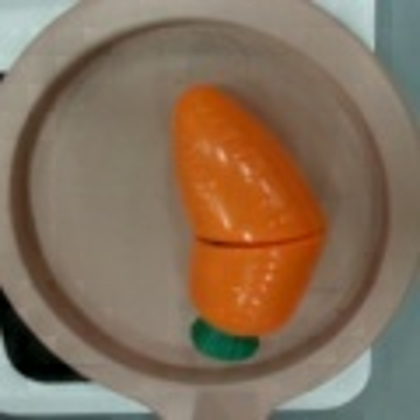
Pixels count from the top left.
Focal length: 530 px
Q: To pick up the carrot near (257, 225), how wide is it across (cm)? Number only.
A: 3
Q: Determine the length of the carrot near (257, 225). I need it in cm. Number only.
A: 6
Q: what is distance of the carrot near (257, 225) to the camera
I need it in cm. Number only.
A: 13
